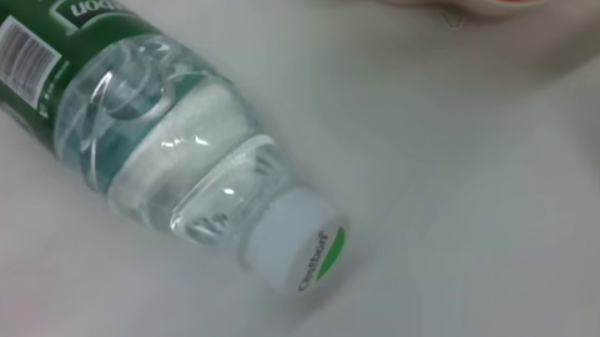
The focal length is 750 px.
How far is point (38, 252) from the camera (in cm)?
28.5
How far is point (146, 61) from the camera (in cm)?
25.2
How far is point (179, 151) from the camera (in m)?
0.243
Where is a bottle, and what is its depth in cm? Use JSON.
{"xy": [159, 132], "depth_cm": 24.3}
